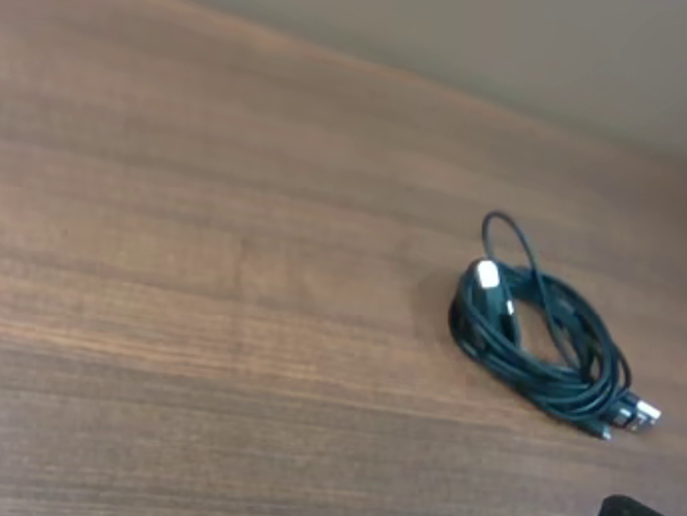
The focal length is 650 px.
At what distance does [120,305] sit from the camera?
0.294m

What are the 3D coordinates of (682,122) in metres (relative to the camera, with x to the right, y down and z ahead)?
(0.355, -0.142, 0.716)

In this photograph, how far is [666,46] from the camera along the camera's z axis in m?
0.651

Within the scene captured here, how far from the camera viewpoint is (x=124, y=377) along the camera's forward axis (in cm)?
26.9

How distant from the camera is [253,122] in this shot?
1.491 feet

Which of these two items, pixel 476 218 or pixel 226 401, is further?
pixel 476 218

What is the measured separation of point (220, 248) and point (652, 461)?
0.890ft

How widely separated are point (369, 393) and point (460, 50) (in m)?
0.413

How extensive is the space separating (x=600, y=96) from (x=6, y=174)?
1.879ft

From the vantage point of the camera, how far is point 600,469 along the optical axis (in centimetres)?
35.1

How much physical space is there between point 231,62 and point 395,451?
0.333 metres

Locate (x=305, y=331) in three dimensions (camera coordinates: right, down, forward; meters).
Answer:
(-0.020, 0.038, 0.332)

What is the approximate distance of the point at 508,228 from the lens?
49.4 cm

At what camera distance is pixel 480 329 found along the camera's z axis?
36.2 cm

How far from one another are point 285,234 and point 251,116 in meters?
0.120

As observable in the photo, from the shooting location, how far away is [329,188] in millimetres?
436

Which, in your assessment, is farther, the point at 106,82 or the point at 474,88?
the point at 474,88

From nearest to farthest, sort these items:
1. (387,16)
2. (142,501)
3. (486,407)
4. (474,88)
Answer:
(142,501), (486,407), (387,16), (474,88)

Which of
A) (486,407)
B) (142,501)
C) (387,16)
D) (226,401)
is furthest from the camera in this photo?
(387,16)

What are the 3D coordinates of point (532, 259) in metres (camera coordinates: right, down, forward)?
(0.122, 0.002, 0.433)

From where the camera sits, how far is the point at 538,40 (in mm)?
630

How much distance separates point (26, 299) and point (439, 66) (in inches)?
18.54
